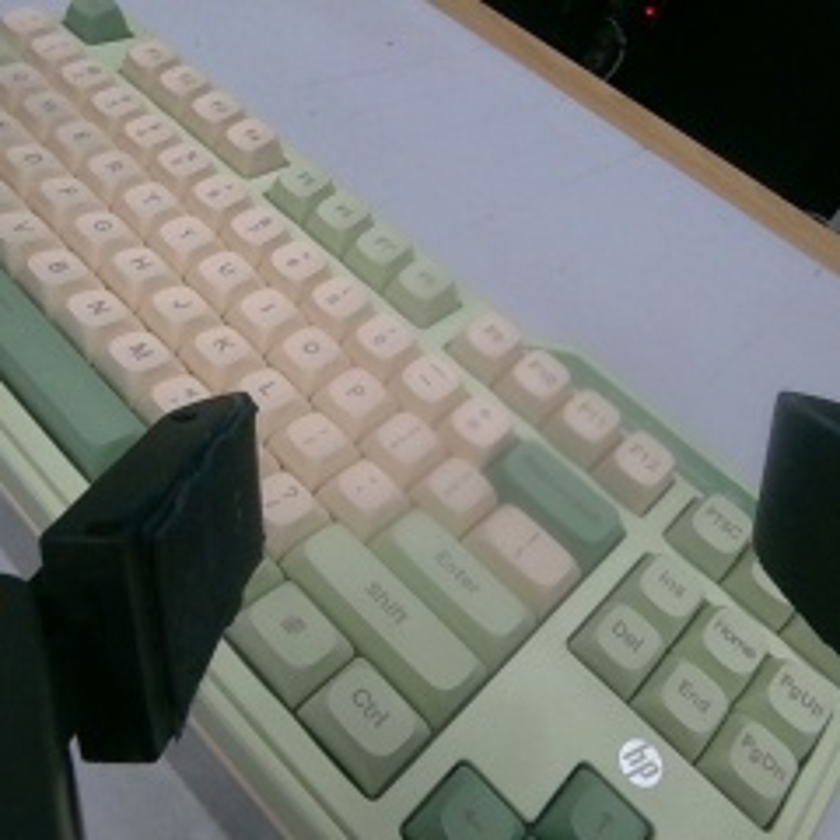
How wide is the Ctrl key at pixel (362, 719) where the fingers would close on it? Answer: About 2.1 centimeters.
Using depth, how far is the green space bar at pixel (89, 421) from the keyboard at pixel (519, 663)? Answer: About 11.6 centimeters.
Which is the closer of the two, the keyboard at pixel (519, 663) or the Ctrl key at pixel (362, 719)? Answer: The Ctrl key.
